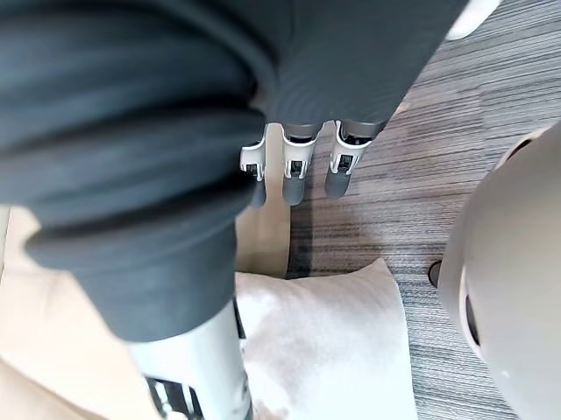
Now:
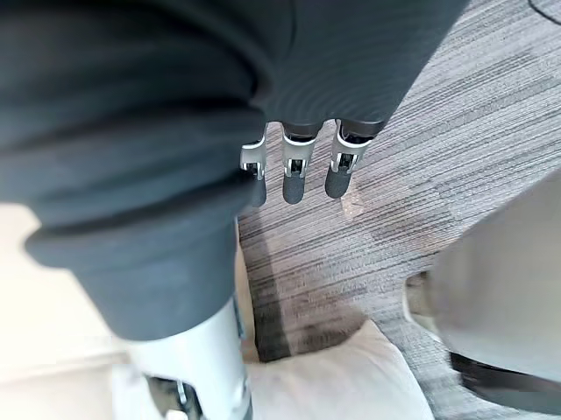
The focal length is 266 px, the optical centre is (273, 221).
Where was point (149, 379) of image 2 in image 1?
on the gripper
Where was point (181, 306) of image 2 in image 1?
on the gripper
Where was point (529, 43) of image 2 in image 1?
out of view
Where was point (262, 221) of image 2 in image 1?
hidden
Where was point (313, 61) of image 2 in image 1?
on the gripper
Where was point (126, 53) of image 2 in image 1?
on the gripper
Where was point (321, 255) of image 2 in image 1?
hidden
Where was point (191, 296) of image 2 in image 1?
on the gripper
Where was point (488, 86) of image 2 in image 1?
out of view
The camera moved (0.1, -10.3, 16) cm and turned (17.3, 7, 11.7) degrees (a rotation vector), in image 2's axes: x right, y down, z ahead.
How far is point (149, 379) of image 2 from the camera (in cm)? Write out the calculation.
Match in image 1: it moves with the camera, so can't triangulate
Depth ≈ 6.7 cm
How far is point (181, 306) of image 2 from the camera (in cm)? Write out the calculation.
Match in image 1: it moves with the camera, so can't triangulate
Depth ≈ 6.1 cm
